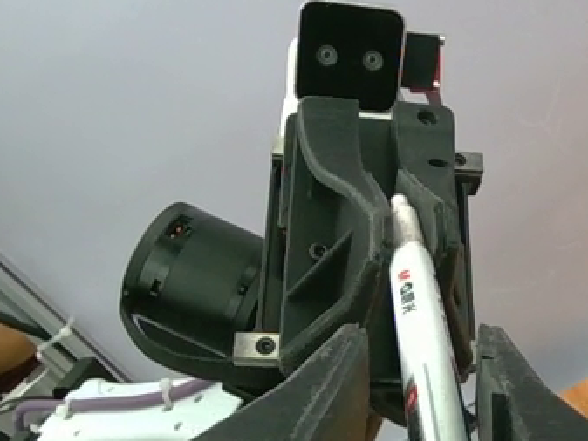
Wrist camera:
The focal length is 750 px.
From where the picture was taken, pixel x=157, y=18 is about 0.65 m away.
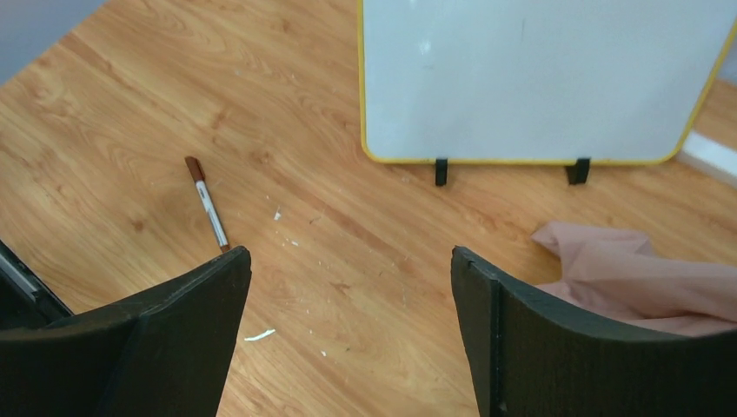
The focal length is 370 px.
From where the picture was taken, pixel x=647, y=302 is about 0.22 m away.
